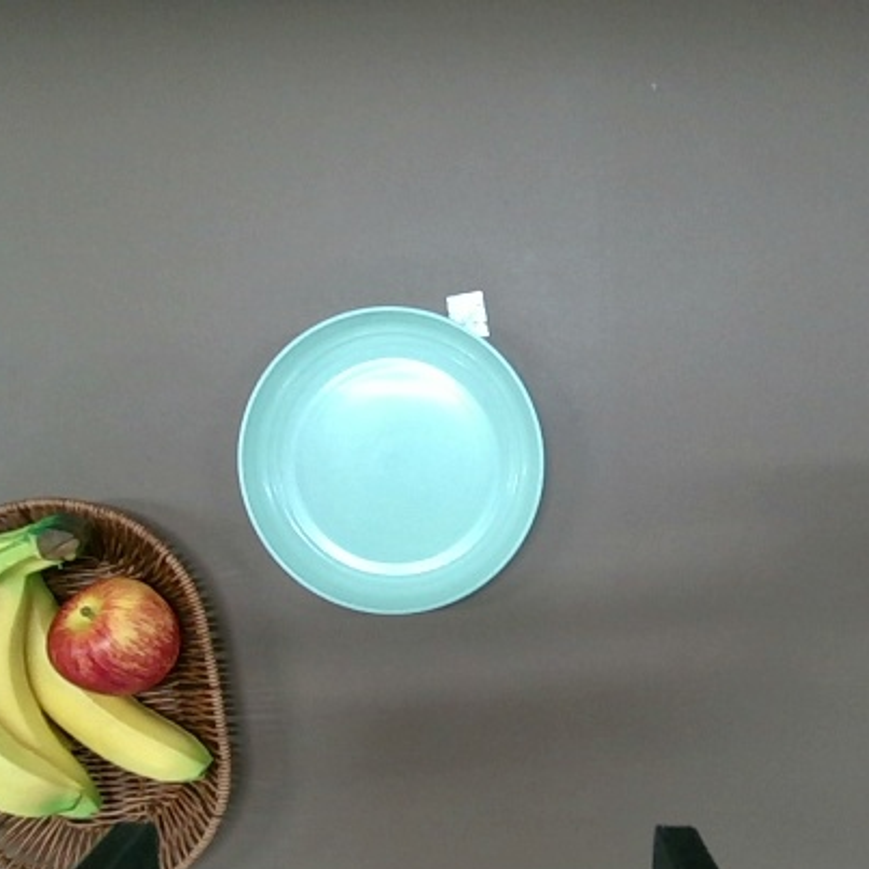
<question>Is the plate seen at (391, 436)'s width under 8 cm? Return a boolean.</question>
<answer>False</answer>
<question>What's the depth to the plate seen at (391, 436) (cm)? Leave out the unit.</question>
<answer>55.6</answer>
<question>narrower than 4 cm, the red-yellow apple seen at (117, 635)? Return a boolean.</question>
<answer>False</answer>
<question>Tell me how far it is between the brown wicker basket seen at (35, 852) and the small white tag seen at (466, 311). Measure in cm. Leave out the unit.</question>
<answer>47.7</answer>
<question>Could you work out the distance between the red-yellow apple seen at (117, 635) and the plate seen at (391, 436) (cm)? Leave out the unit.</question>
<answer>21.2</answer>
